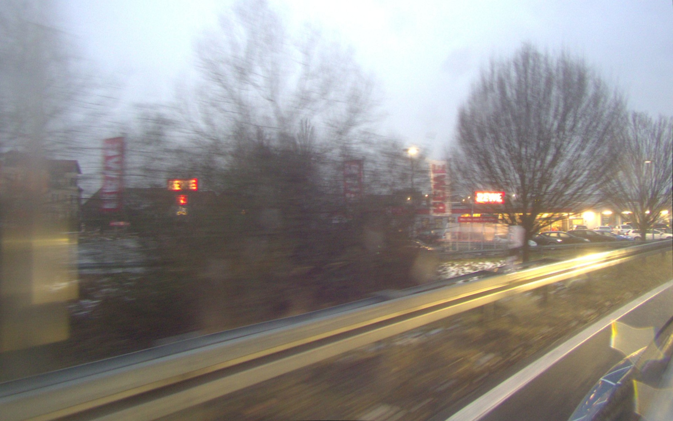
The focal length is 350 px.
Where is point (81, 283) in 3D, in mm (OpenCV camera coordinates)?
(-10432, 3087, 14493)

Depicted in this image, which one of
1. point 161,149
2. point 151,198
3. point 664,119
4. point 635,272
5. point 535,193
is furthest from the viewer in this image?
point 664,119

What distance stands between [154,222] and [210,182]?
31.3 inches

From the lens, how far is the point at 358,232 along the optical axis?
17.8ft

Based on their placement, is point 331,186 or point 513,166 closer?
point 331,186

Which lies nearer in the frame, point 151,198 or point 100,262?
point 151,198

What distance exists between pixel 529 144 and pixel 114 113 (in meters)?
11.0

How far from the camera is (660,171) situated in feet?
59.3

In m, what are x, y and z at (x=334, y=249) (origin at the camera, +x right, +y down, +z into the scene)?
(0.04, 0.70, 5.84)

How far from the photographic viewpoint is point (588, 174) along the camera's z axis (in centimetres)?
1047

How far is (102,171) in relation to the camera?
661 cm

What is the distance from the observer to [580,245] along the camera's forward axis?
30098 mm

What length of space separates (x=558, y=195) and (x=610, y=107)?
337 centimetres

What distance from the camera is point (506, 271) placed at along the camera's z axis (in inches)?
792

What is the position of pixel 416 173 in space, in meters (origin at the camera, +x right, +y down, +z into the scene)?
(1.50, -0.57, 6.19)

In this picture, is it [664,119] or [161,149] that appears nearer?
[161,149]

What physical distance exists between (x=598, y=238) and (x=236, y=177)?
131 feet

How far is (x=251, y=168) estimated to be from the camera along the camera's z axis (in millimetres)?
5130

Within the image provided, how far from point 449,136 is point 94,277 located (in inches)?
499

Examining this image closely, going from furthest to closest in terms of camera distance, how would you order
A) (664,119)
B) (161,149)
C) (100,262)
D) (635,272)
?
1. (664,119)
2. (635,272)
3. (100,262)
4. (161,149)

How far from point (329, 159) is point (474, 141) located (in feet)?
26.3

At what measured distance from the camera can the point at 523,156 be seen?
1171cm

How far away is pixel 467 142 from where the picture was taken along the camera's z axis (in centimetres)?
1191
